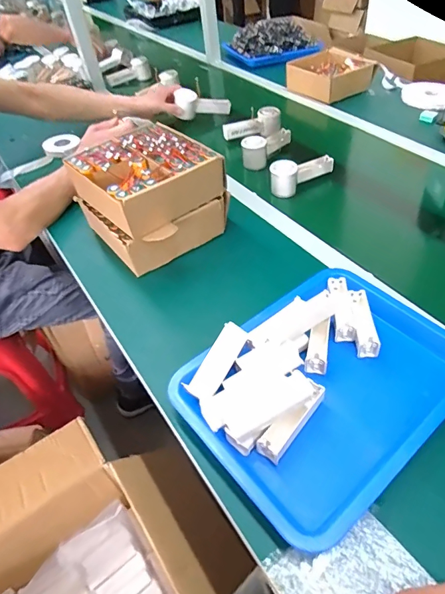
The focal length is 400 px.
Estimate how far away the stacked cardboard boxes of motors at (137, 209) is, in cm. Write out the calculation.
Edge pixels: (88, 224), (222, 156)
Physical span ≈ 26.0 cm
Apparent span = √((222 - 88)² + (224 - 156)²) = 150 px
Distance = focal length × physical span / apparent span = 400 × 26.0 / 150 = 69.3 cm
